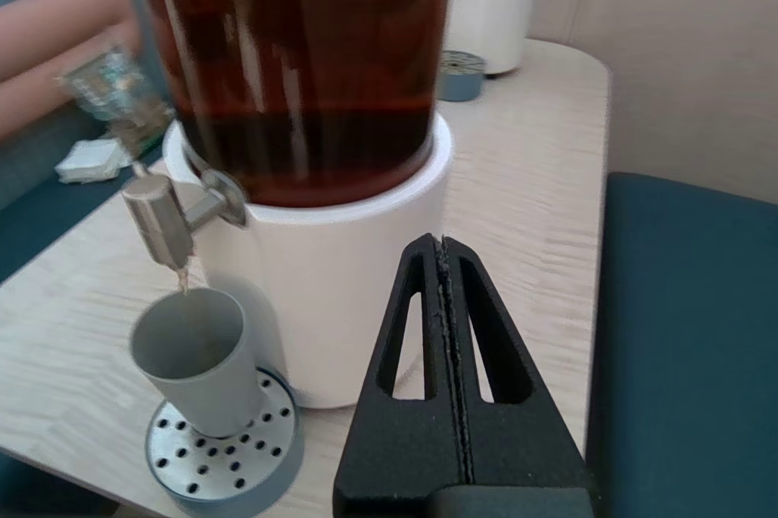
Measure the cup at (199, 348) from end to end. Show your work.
Physical size ≈ 11.8 cm
Endpoints: (157, 301), (257, 412)
Apparent size = √((257 - 157)² + (412 - 301)²) = 149 px
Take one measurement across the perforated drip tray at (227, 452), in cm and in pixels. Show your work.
Physical size ≈ 11.2 cm
Endpoints: (155, 477), (299, 429)
Apparent size = √((299 - 155)² + (477 - 429)²) = 152 px
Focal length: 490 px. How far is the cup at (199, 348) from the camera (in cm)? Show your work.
Distance from the camera = focal length × physical size / apparent size = 490 × 11.8 / 149 = 38.8 cm
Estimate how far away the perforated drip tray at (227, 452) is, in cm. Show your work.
Distance from the camera = focal length × physical size / apparent size = 490 × 11.2 / 152 = 36.1 cm
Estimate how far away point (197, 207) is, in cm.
29.5
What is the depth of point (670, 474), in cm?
72.7
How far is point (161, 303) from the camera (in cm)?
34.8
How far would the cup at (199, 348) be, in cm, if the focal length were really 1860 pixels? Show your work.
Distance from the camera = focal length × physical size / apparent size = 1860 × 11.8 / 149 = 147.3 cm
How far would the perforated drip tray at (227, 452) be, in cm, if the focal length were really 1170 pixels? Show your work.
Distance from the camera = focal length × physical size / apparent size = 1170 × 11.2 / 152 = 86.2 cm
